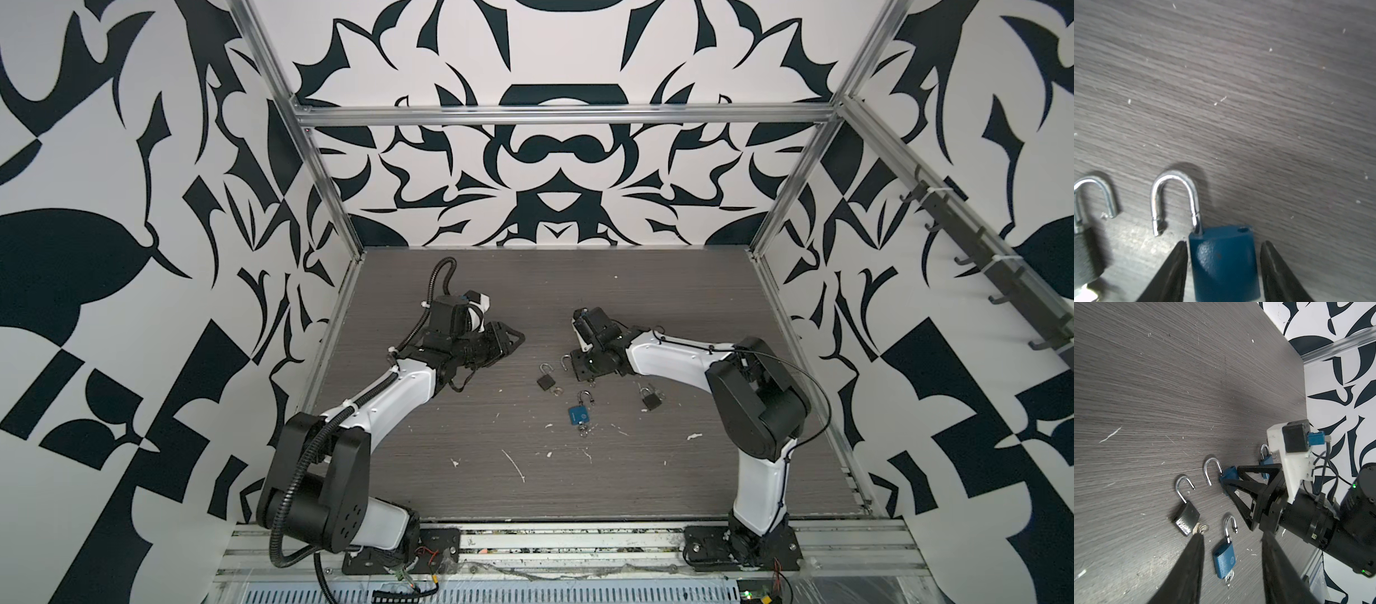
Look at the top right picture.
Prompt: Estimate how far from the lens the blue padlock at (1224, 264) is.
(1) 2.1 inches
(2) 1.3 inches
(3) 3.4 inches
(4) 5.6 inches
Response: (3)

